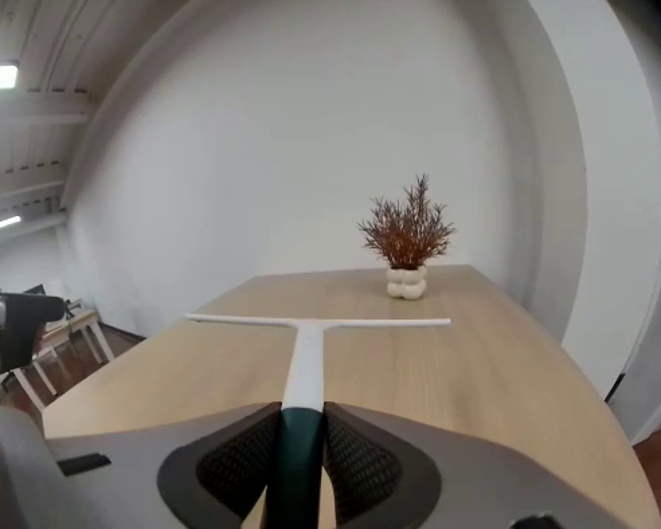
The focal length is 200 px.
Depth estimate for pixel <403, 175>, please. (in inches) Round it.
About 29 inches
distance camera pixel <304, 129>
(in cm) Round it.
About 79 centimetres
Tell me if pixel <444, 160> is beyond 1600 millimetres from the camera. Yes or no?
No
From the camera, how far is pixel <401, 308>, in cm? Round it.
About 48 centimetres
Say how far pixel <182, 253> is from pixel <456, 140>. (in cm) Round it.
About 157 centimetres
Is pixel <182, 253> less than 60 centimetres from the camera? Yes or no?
No
